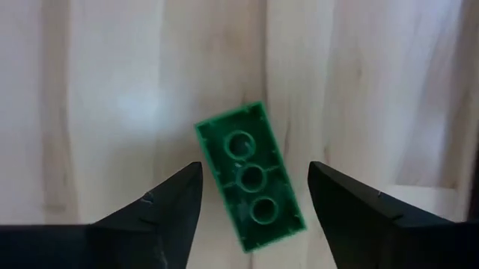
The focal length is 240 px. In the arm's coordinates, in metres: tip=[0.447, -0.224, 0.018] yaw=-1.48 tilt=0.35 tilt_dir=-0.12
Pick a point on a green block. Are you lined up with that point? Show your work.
Green block: pixel (235, 134)
Going straight down, the gripper lands at: (260, 172)
Offset right in the image ≈ -0.012 m
Offset up in the image ≈ 0.017 m
Image right, in the arm's axes = (cos(yaw), sin(yaw)) = (cos(-1.48), sin(-1.48)) = (0.091, -0.996)
Image up, in the arm's axes = (-sin(yaw), cos(yaw)) = (0.996, 0.091)
Move = offset right × image right + offset up × image up = -0.012 × (0.091, -0.996) + 0.017 × (0.996, 0.091) = (0.016, 0.013) m
Goal = tip + move = (0.447, -0.224) + (0.016, 0.013) = (0.463, -0.211) m
Distance to move = √(0.016² + 0.013²) = 0.021 m
Lined up (within 0.02 m)? 0.021 ≥ 0.02, so no
